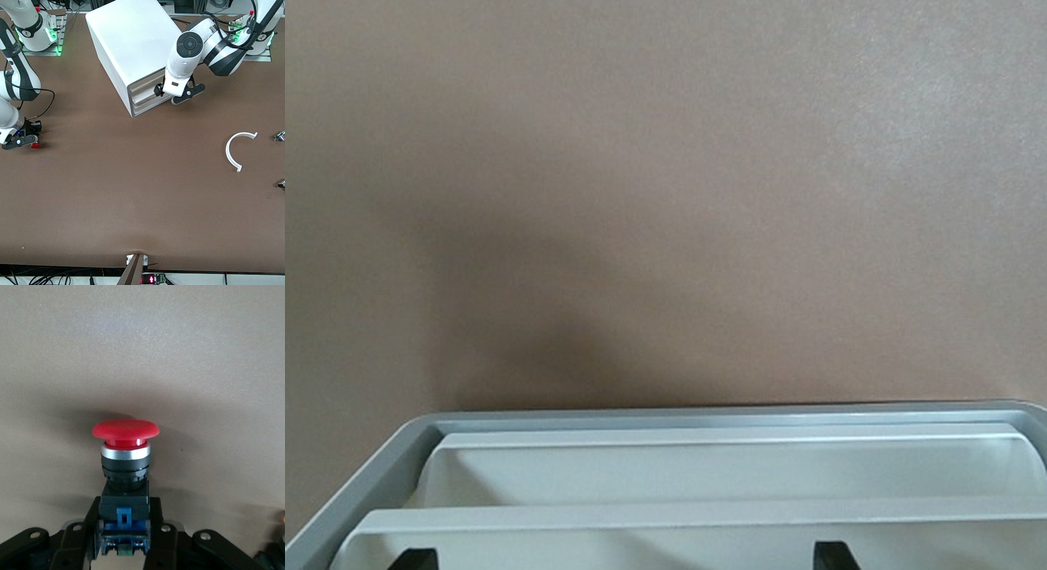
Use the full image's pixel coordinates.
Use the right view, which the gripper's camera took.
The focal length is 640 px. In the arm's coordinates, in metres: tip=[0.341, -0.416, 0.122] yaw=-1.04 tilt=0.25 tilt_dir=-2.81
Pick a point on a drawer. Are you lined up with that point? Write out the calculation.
Drawer: at (633, 567)
Going straight down, the gripper lands at: (660, 364)
Error right in the picture ≈ -0.004 m
Error up in the picture ≈ -0.030 m
Picture right, in the arm's axes = (cos(yaw), sin(yaw)) = (cos(-1.04), sin(-1.04)) = (0.506, -0.862)
Picture up, in the arm's axes = (-sin(yaw), cos(yaw)) = (0.862, 0.506)
Move = error right * picture right + error up * picture up = -0.004 * (0.506, -0.862) + (-0.030) * (0.862, 0.506) = (-0.028, -0.012) m
Goal = tip + move = (0.341, -0.416) + (-0.028, -0.012) = (0.313, -0.428) m
Length of the move = sqrt((-0.028)^2 + (-0.012)^2) = 0.030 m
Lined up (within 0.02 m)? 0.030 >= 0.02, so no
